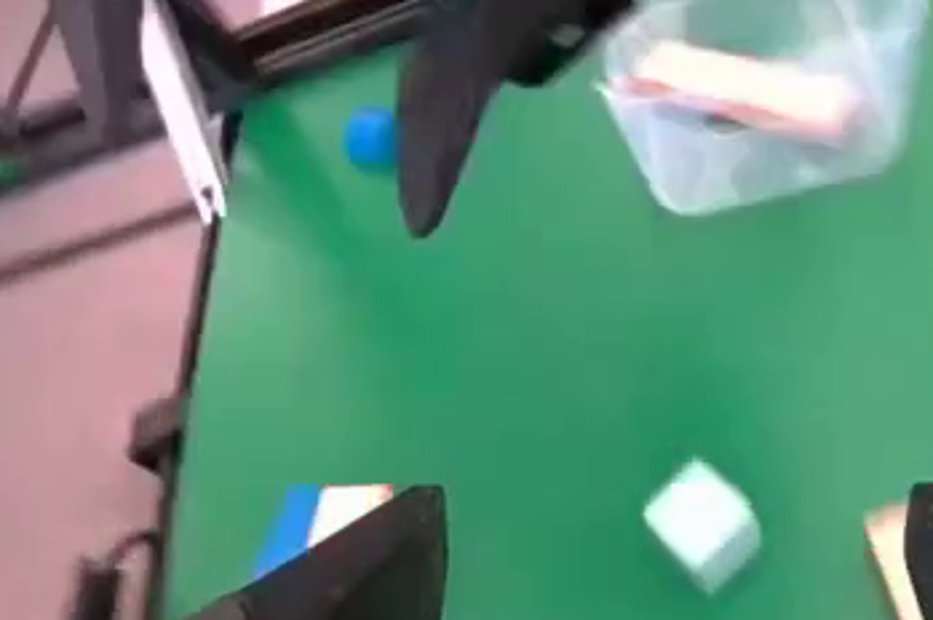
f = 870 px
The true width of the white block at (701, 522) is 3.9 centimetres.
